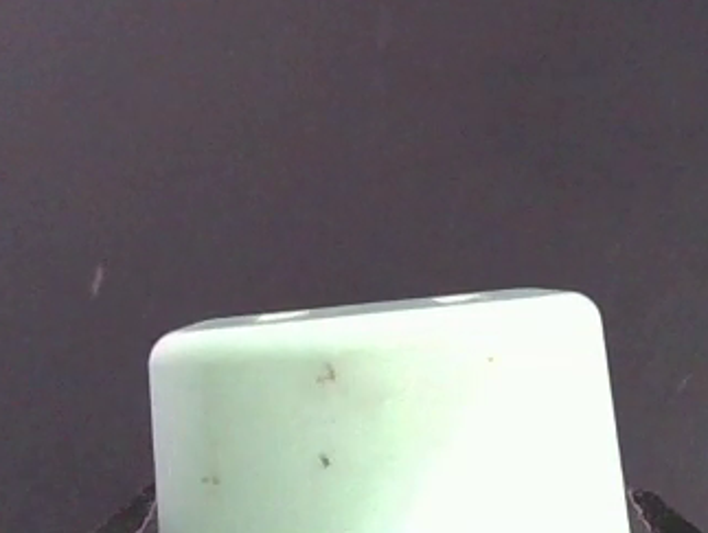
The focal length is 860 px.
Distance of pixel (246, 295) from the lens? [inches]
The camera is 14.1 inches from pixel (246, 295).

Can you measure pixel (457, 507) to pixel (246, 187)? [inches]
Roughly 12.4 inches in a straight line.

Judging by depth only, is pixel (457, 507) nearer to the viewer than pixel (268, 23)? Return a boolean.
true

Estimate the distance from the camera to pixel (680, 152). [inches]
Its depth is about 12.5 inches.

Looking at this photo, is pixel (246, 187) farther from the camera than pixel (684, 450)? Return a boolean.
true

